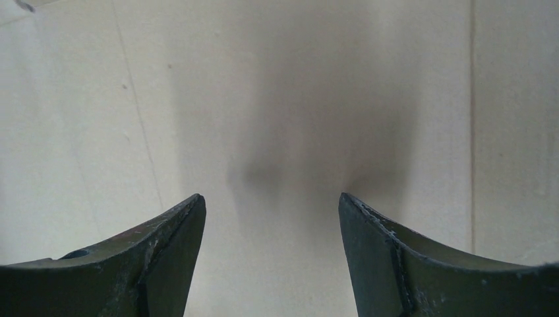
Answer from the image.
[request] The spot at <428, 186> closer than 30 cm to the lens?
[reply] yes
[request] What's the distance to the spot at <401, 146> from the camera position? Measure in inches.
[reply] 5.5 in
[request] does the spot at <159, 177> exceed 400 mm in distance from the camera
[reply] no
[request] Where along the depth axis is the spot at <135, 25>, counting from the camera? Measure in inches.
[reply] 6.5 in
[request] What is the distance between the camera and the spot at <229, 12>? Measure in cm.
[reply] 14.8 cm
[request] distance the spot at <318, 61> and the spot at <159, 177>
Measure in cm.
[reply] 12.4 cm
